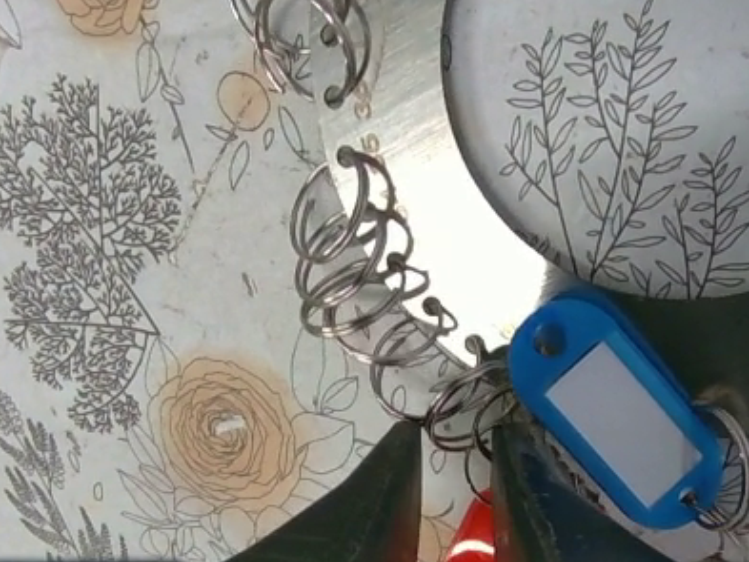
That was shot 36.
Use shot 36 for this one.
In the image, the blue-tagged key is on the right.
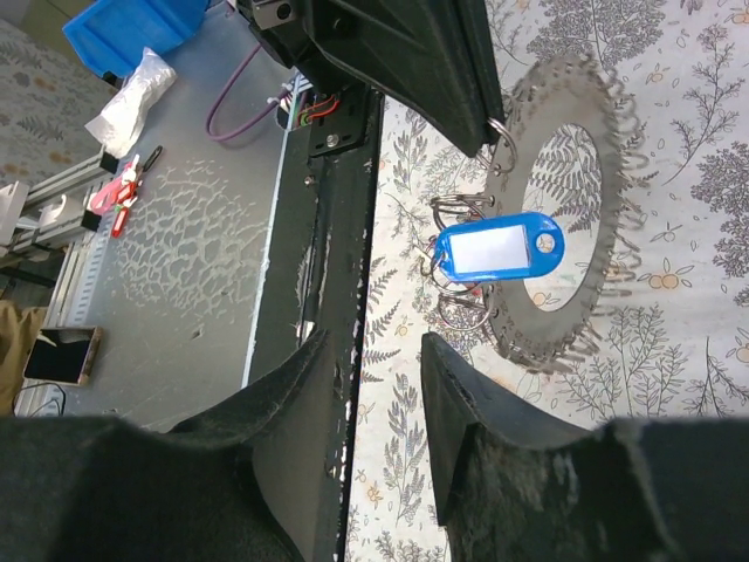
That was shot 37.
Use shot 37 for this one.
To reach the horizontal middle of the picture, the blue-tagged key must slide left.
